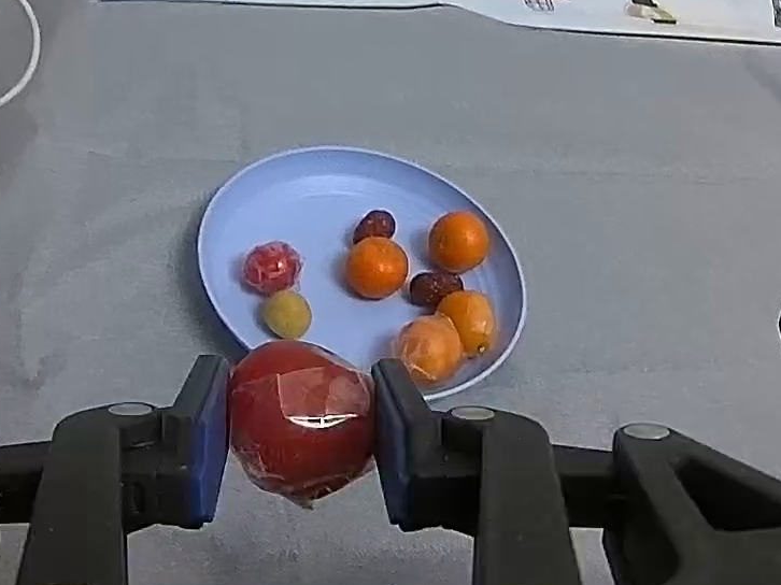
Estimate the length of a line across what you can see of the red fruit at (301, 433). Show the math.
Real size ≈ 2.8 cm
Edge pixels: (301, 342), (301, 502)
Size in the image = 502 - 342 = 160 px
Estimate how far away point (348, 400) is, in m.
0.128
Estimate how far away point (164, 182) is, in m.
0.516
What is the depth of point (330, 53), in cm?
66.0
